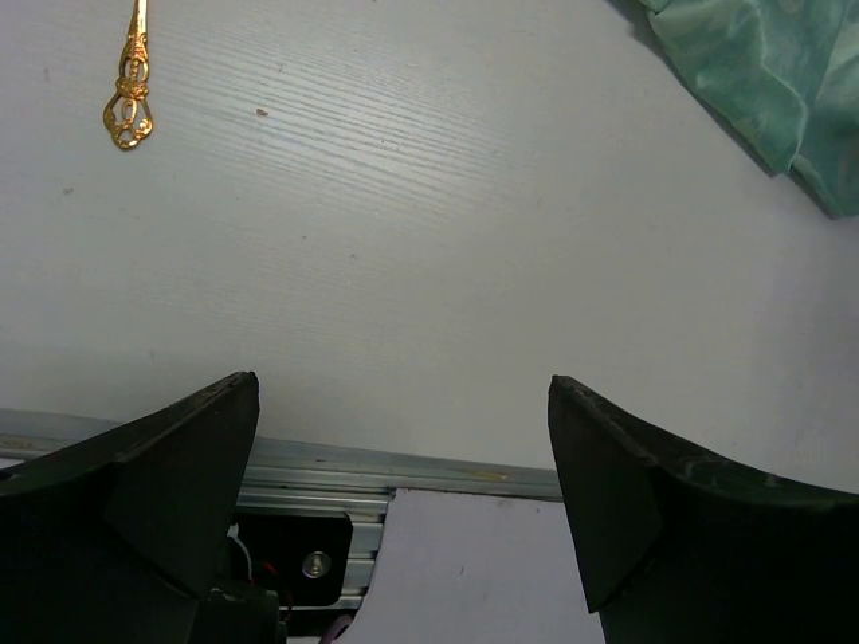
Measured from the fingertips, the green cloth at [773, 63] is forty-two centimetres away.
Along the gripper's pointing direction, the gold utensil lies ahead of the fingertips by twenty centimetres.
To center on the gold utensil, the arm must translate left.
